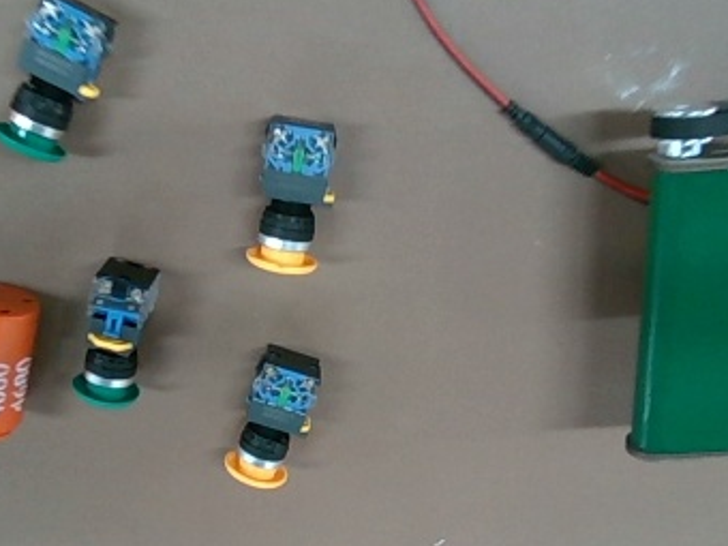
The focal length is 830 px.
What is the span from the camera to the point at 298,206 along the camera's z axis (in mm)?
435

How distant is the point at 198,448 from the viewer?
50.4 cm

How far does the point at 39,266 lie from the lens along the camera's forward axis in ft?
1.516

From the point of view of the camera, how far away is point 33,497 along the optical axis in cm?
50.9

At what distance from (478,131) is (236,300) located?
0.535 ft

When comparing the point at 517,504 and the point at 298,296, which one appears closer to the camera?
the point at 298,296

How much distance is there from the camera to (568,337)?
491mm

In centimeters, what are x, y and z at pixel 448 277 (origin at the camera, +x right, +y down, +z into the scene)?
(4.7, 0.3, 47.6)

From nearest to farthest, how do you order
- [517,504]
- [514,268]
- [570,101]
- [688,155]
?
[688,155] < [570,101] < [514,268] < [517,504]

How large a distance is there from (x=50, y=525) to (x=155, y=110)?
27.8 centimetres

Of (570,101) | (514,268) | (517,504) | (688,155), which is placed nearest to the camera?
(688,155)

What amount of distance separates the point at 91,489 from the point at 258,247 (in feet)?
0.656

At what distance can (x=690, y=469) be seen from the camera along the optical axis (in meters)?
0.525

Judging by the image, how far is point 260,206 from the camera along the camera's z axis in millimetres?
458

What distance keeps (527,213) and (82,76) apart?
243mm

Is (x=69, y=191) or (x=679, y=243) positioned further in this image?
(x=69, y=191)

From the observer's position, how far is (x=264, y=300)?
47.6 cm

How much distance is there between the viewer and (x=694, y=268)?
407 millimetres

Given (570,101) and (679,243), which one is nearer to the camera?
(679,243)

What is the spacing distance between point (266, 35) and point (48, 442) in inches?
10.92

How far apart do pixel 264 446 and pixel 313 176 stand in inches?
6.25

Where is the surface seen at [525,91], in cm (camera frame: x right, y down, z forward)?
(8.3, -9.3, 44.4)

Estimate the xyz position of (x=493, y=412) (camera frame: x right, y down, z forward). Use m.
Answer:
(0.078, 0.085, 0.506)
